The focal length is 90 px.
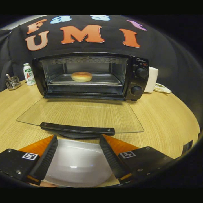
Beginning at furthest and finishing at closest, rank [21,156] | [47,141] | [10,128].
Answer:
[10,128] > [47,141] > [21,156]

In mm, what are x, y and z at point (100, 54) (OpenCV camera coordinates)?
(6, -153, 226)

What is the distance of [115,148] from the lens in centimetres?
9.7

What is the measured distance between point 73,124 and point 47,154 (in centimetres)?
12.6

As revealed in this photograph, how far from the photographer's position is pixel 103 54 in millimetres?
226

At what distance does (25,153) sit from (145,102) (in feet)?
1.23

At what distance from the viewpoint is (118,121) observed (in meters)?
0.23

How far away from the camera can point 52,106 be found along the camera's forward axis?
0.26 m

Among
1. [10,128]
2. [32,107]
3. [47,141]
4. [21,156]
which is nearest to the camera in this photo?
[21,156]

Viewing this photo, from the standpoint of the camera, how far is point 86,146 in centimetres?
14.5

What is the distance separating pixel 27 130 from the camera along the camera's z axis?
154mm

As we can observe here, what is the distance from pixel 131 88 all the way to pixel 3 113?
46.6cm

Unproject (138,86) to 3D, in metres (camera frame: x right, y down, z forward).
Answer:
(0.115, -0.052, 0.260)

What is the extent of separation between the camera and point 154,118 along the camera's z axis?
246 millimetres

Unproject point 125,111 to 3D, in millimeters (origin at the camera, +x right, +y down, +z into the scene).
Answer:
(75, 33, 266)

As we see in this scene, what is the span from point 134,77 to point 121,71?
58 millimetres

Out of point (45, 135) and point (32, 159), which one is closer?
point (32, 159)

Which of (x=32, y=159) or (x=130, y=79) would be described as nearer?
(x=32, y=159)

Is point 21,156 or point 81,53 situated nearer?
point 21,156

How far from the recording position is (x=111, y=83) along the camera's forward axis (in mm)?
295

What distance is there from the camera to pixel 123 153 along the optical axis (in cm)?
7.9

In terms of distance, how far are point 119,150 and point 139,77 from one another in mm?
223

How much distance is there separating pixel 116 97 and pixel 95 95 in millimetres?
66
